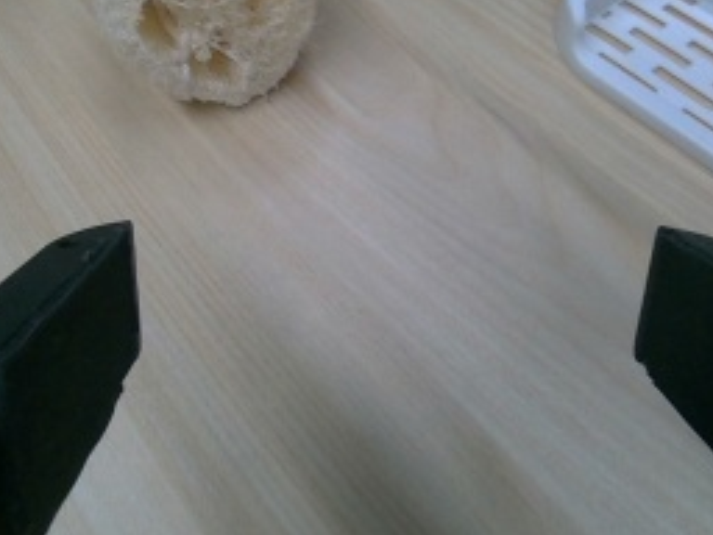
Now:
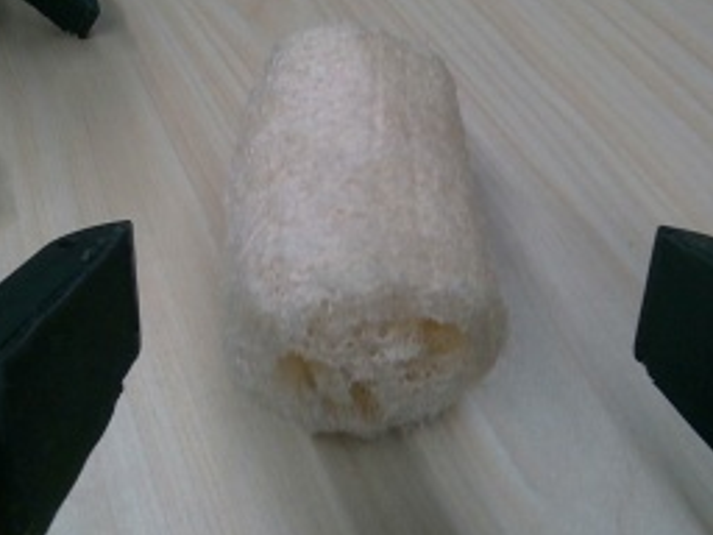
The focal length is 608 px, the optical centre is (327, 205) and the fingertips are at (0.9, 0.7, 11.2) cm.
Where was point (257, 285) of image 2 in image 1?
out of view
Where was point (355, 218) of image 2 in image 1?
out of view
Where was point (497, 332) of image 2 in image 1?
out of view
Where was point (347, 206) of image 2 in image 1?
out of view
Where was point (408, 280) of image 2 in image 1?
out of view
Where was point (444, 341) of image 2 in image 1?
out of view
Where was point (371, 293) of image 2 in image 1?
out of view
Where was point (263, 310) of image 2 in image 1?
out of view
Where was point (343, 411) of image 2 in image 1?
[208, 70]
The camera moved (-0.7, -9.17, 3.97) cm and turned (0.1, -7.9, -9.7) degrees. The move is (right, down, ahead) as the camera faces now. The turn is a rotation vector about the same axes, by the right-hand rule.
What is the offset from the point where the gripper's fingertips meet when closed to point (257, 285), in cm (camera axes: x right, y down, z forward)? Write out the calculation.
Same point in image 1: out of view, so can't triangulate
Depth by eye ~ 12.2 cm
Right of the camera = (x - centre x) * depth / focal length = (257 - 327) * 12.2 / 608 = -1.4 cm
Down from the camera = (y - centre y) * depth / focal length = (285 - 205) * 12.2 / 608 = 1.6 cm
Offset = (right, down, depth) - fingertips = (-1.4, 1.6, 12.2) - (0.9, 0.7, 11.2) = (-2.3, 0.9, 1.0) cm
Between the fingers? maybe
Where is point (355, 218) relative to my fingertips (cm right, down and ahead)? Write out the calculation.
Same point in image 1: out of view, so can't triangulate
Depth by eye ~ 12.2 cm
Right of the camera = (x - centre x) * depth / focal length = (355 - 327) * 12.2 / 608 = 0.6 cm
Down from the camera = (y - centre y) * depth / focal length = (218 - 205) * 12.2 / 608 = 0.3 cm
Offset = (right, down, depth) - fingertips = (0.6, 0.3, 12.2) - (0.9, 0.7, 11.2) = (-0.3, -0.4, 1.0) cm
Between the fingers? maybe
